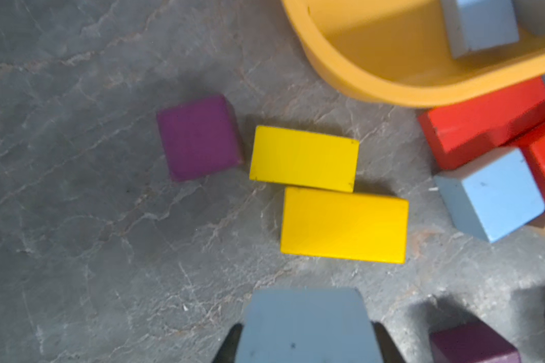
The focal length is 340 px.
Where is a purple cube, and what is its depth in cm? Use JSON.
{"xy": [198, 128], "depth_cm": 14.3}
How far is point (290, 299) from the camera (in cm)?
9.2
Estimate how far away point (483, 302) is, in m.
0.178
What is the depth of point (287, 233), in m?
0.159
